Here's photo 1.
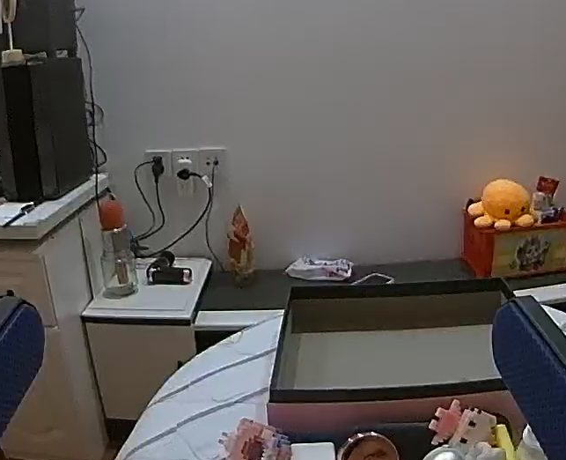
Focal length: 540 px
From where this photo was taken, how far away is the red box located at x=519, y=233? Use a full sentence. The estimated depth of the red box located at x=519, y=233 from the camera is 1.44 metres.
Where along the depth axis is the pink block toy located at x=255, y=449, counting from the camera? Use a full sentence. As far as I can tell, the pink block toy located at x=255, y=449 is 0.44 metres from the camera.
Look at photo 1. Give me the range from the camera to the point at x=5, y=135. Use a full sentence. The distance between the camera and the point at x=5, y=135 comes out to 1.24 metres.
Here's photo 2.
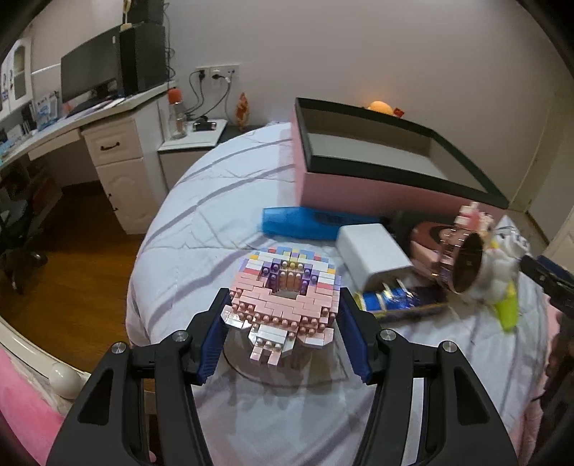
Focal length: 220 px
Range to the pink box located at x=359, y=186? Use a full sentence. From where the picture was taken, the pink box located at x=359, y=186 is about 0.16 metres away.
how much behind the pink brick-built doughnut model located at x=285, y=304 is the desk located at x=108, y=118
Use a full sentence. The desk located at x=108, y=118 is more remote from the camera than the pink brick-built doughnut model located at x=285, y=304 by 0.49 metres.
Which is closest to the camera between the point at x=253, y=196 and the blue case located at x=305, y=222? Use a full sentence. For the point at x=253, y=196 versus the blue case located at x=305, y=222, closer to the camera is the blue case located at x=305, y=222.
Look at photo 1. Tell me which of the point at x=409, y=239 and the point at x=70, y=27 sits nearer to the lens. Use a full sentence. The point at x=409, y=239 and the point at x=70, y=27 differ in depth, and the closer of them is the point at x=70, y=27.
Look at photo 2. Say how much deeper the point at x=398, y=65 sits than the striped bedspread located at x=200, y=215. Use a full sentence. The offset in depth of the point at x=398, y=65 relative to the striped bedspread located at x=200, y=215 is 0.73 metres.
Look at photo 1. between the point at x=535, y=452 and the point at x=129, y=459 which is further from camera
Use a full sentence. Of the point at x=535, y=452 and the point at x=129, y=459, the more remote from the camera is the point at x=129, y=459.
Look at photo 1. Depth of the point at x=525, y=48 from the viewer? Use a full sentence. The point at x=525, y=48 is at a depth of 1.50 metres.
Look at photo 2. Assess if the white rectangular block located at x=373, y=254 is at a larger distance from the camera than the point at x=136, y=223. Nope.
